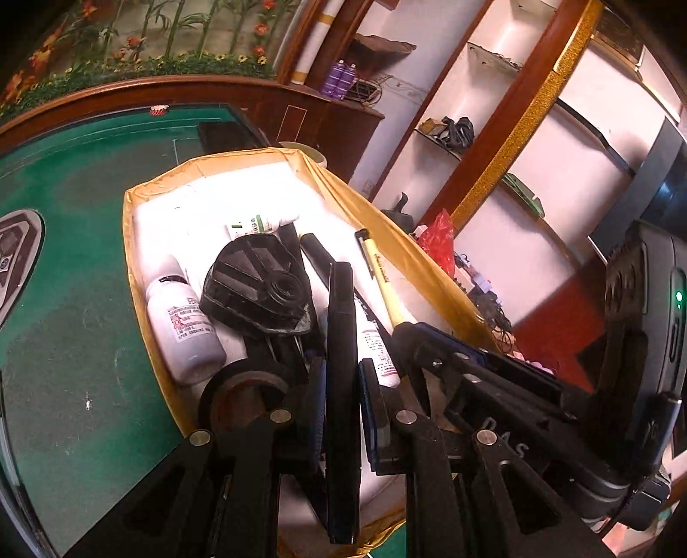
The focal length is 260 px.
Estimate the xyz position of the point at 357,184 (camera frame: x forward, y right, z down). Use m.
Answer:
(1.575, 0.115, -0.714)

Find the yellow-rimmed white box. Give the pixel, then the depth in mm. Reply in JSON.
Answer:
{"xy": [142, 193], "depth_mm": 167}

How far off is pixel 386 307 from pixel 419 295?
39 millimetres

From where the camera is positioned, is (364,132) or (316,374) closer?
(316,374)

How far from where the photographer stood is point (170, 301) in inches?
4.82

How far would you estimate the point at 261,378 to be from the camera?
122mm

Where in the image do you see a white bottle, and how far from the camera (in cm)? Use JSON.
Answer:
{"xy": [180, 318], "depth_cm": 12.0}

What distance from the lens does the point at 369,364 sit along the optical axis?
0.370 ft

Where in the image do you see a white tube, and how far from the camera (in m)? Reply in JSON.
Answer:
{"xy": [262, 223], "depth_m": 0.189}

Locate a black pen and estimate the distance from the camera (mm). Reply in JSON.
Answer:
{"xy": [342, 326], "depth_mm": 129}

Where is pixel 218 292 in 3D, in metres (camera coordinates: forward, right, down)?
(0.129, -0.063, -0.002)

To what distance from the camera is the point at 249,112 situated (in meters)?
1.004

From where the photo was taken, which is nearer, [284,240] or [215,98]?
[284,240]

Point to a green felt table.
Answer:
(77, 344)

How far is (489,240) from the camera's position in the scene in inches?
39.90

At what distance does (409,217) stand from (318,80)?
3.007 ft

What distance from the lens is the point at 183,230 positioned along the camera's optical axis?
186 mm

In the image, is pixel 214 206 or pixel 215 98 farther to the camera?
pixel 215 98

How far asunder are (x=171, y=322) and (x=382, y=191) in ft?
4.093

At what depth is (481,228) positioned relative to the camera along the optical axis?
102.4 centimetres

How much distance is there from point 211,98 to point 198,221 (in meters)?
1.132

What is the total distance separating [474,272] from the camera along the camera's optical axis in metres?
1.048

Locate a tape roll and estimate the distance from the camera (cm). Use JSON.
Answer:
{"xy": [241, 386], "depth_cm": 12.3}
